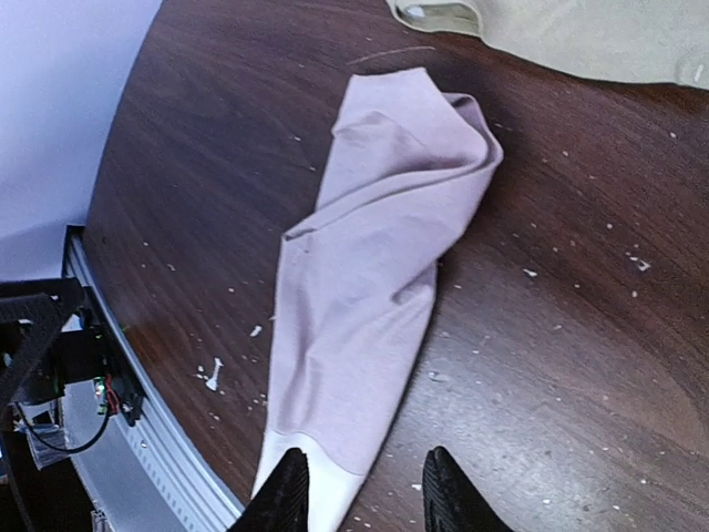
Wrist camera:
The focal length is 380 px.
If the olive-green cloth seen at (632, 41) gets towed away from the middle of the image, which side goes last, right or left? left
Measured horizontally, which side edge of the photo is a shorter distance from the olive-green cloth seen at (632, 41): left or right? right
